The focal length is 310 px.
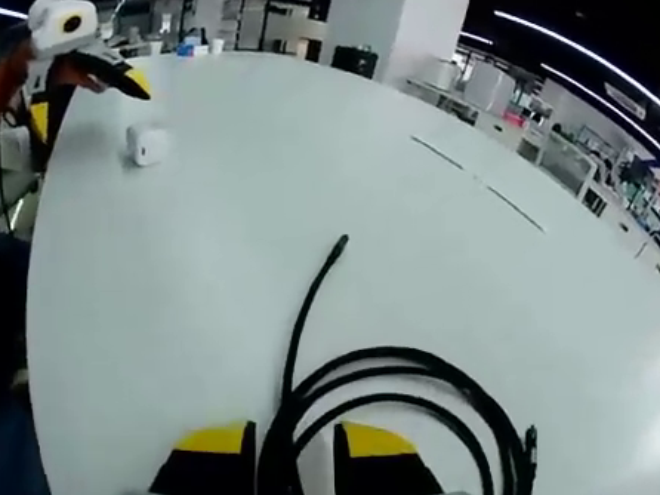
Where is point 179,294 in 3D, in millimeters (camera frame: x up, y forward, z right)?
(-26, 164, -87)

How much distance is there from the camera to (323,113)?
1.827 feet

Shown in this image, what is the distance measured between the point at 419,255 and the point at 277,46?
23.187 feet

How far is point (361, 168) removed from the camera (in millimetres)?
369

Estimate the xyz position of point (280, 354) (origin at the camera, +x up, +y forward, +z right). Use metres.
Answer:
(-0.055, 0.150, -0.025)

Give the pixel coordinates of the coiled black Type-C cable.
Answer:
(440, 414)

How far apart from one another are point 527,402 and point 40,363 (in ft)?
0.970

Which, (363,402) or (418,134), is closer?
(363,402)

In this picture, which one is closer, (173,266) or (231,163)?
(173,266)

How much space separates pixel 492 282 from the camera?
0.251m

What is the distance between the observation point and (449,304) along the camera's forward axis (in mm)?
214

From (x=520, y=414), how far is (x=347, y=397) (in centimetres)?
11.9

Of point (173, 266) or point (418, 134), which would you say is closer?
point (173, 266)

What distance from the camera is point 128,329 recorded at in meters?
0.136

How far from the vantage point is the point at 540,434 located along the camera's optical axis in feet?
0.458

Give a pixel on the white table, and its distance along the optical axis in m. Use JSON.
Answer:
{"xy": [468, 268], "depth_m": 0.256}

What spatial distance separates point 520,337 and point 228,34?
7.374 metres

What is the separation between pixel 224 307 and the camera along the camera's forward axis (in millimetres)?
165

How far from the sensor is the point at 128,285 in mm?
158
